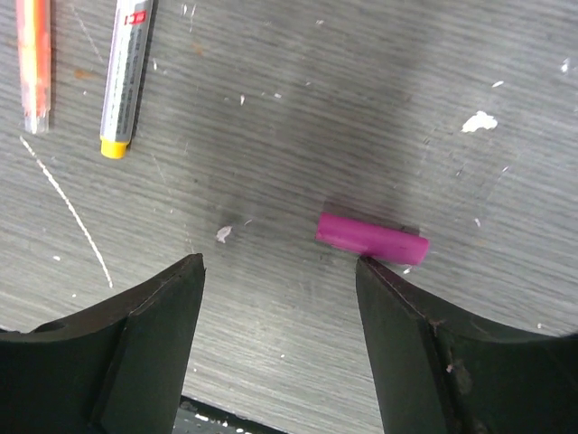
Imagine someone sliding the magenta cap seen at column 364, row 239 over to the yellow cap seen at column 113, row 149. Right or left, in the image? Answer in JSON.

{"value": "left"}

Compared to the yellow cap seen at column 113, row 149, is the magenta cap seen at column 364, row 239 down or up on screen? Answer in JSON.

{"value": "down"}

